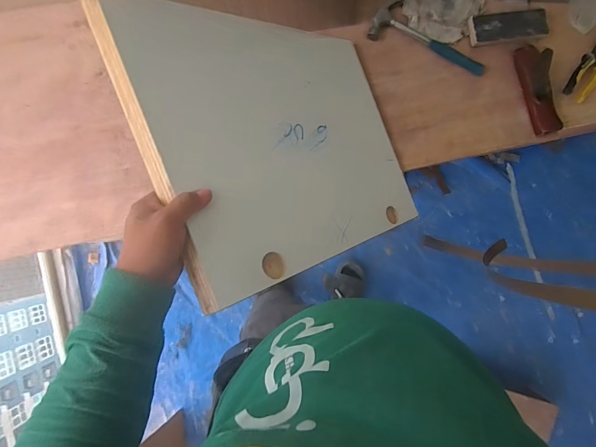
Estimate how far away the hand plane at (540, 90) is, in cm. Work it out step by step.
Edges: (529, 44), (542, 137)
Physical size: about 20.0 cm
Size in pixels = sqrt((542 - 529)^2 + (137 - 44)^2) = 94 px
Focal length: about 350 px
Depth = focal length * physical size / size in pixels = 350 * 20.0 / 94 = 74.5 cm
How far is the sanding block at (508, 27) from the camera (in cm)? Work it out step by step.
Edges: (468, 31), (547, 20)
Physical size: about 17.1 cm
Size in pixels = sqrt((547 - 468)^2 + (31 - 20)^2) = 80 px
Depth = focal length * physical size / size in pixels = 350 * 17.1 / 80 = 74.8 cm
